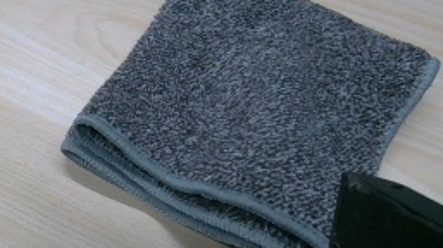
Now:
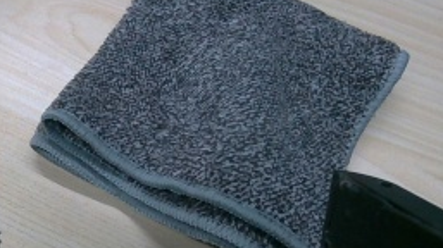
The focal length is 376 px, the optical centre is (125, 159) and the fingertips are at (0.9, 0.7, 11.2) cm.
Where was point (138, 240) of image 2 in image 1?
[167, 244]
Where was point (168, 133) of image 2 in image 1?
[197, 138]
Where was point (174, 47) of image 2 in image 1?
[202, 54]
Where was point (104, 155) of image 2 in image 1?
[134, 160]
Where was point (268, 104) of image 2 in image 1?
[298, 110]
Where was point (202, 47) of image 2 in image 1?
[230, 54]
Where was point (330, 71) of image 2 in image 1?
[358, 78]
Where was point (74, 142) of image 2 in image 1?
[105, 147]
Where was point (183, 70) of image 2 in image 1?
[210, 77]
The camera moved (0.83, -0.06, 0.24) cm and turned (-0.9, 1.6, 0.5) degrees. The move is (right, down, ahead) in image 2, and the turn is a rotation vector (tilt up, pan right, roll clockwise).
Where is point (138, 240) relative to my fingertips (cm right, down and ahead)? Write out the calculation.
Match in image 1: (167, 244)
Lens distortion: small
Corrected for the turn = (167, 244) rotated by (0.9, -1.6, -0.5) degrees = (157, 237)
Disparity in x = 157 - 138 = 19 px
Pixels from centre = 157 - 125 = 32 px
Depth = (focal length × move right - pixels from centre × move ahead) / disparity = (376 × 0.83 - 32 × 0.24) / 19 = (312.08 - 7.68) / 19 = 304.4 / 19 = 16.0 cm
Right of the camera = (x - centre x) × depth / focal length = (138 - 125) × 16.0 / 376 = 0.6 cm
Down from the camera = (y - centre y) × depth / focal length = (240 - 159) × 16.0 / 376 = 3.4 cm
Offset = (right, down, depth) - fingertips = (0.6, 3.4, 16.0) - (0.9, 0.7, 11.2) = (-0.3, 2.7, 4.8) cm
Between the fingers? no
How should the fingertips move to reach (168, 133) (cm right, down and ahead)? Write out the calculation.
Match in image 1: (197, 138)
Lens distortion: small
Corrected for the turn = (197, 138) rotated by (0.9, -1.6, -0.5) degrees = (186, 132)
Disparity in x = 186 - 168 = 18 px
Pixels from centre = 186 - 125 = 61 px
Depth = (focal length × move right - pixels from centre × move ahead) / disparity = (376 × 0.83 - 61 × 0.24) / 18 = (312.08 - 14.64) / 18 = 297.44 / 18 = 16.5 cm
Right of the camera = (x - centre x) × depth / focal length = (168 - 125) × 16.5 / 376 = 1.9 cm
Down from the camera = (y - centre y) × depth / focal length = (133 - 159) × 16.5 / 376 = -1.1 cm
Offset = (right, down, depth) - fingertips = (1.9, -1.1, 16.5) - (0.9, 0.7, 11.2) = (1.0, -1.8, 5.3) cm
Between the fingers? no
